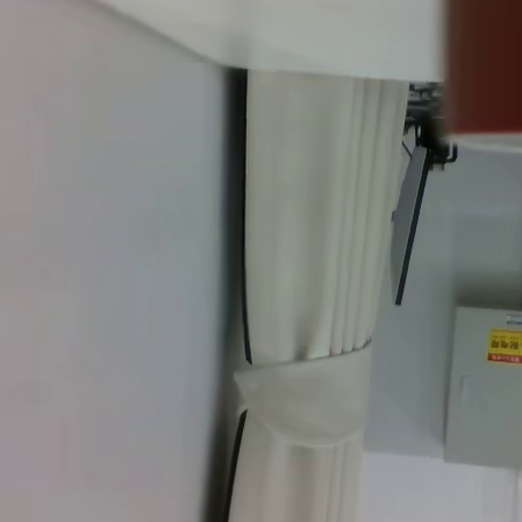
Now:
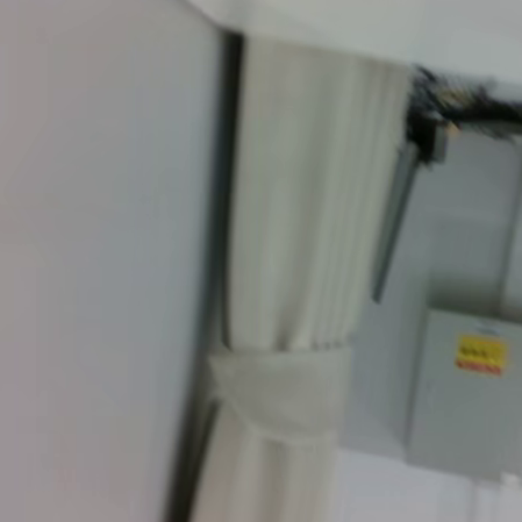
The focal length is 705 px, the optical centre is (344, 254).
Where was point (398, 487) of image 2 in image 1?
[439, 484]
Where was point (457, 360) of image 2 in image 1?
[487, 354]
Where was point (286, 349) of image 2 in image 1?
[305, 359]
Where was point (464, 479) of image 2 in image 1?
[504, 472]
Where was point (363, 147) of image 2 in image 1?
[363, 160]
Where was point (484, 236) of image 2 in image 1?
[505, 228]
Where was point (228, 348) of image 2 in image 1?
[250, 363]
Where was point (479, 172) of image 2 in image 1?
[495, 165]
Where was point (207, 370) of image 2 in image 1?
[233, 384]
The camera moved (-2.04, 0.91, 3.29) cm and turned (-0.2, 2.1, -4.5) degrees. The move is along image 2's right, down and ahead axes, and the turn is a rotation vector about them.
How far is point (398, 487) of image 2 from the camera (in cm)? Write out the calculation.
Match in image 1: (439, 484)
Lens distortion: small
With the camera's turn undone = (439, 484) rotated by (0.2, -2.1, 4.5) degrees = (395, 486)
Shift in x = 395 − 398 = -3 px, too small to triangulate
Depth by eye ≈ 373.0 cm
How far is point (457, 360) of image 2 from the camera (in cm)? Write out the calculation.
Match in image 1: (487, 354)
Lens distortion: small
With the camera's turn undone = (487, 354) rotated by (0.2, -2.1, 4.5) degrees = (452, 361)
Shift in x = 452 − 457 = -5 px, too small to triangulate
Depth by eye ≈ 360.0 cm
